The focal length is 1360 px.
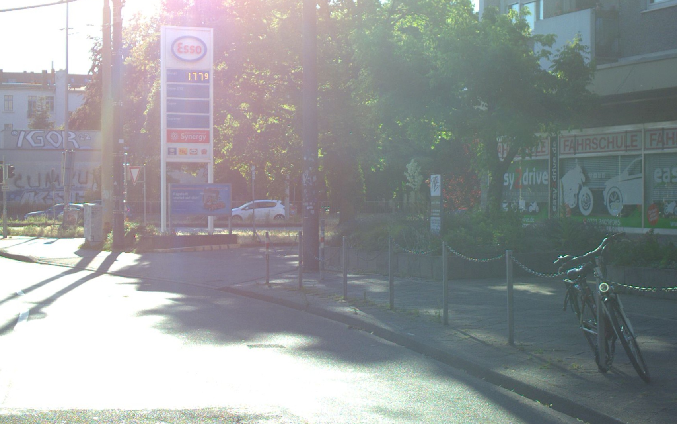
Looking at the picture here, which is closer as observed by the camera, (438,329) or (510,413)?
(510,413)

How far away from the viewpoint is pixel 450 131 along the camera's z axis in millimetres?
28564

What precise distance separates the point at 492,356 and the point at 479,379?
0.89 meters

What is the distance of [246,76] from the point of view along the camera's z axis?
4982 cm

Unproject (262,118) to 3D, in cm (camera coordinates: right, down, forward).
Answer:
(-327, -397, 5863)

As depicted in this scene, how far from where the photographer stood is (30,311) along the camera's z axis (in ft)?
61.5

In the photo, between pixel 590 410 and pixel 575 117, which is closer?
pixel 590 410

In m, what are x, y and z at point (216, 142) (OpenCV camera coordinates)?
(-4.14, -2.34, 46.20)

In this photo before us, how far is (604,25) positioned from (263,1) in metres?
25.6

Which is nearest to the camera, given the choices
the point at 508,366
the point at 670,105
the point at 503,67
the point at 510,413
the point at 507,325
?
the point at 510,413

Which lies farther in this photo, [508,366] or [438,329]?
[438,329]

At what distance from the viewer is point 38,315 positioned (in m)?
18.1

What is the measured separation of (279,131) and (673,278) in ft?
110

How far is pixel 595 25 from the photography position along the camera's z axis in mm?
30946

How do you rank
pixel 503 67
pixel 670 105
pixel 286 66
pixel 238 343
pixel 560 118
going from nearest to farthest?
pixel 238 343
pixel 503 67
pixel 560 118
pixel 670 105
pixel 286 66

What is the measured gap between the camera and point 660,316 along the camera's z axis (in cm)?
1708

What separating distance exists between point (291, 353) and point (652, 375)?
4.62 meters

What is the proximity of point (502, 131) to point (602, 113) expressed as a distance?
2073mm

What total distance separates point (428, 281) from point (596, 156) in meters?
9.04

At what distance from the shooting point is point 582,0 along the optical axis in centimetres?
3357

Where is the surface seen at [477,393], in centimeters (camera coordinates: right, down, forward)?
(115, 148, 1124)

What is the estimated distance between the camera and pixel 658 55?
3001 centimetres

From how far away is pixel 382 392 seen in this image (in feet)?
37.3
